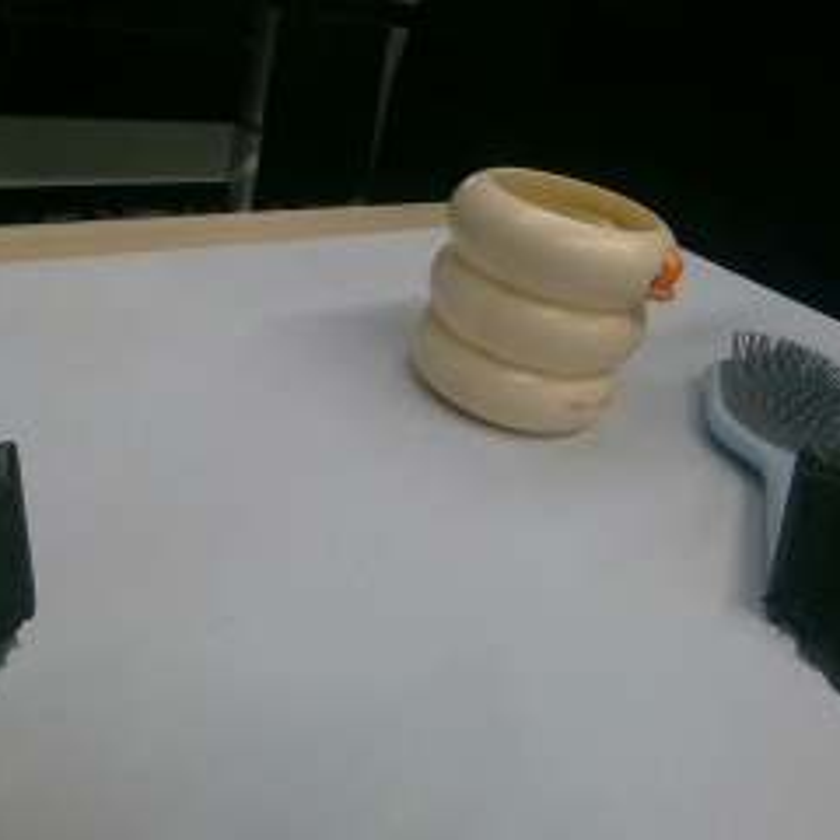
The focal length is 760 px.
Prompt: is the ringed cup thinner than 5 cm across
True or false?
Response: false

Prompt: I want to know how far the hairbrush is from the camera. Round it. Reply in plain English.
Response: That's 38 cm.

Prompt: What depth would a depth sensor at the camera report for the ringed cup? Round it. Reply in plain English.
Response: The ringed cup sits about 32 cm away.

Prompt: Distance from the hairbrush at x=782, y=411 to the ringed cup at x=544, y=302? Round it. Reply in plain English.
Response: ~16 cm

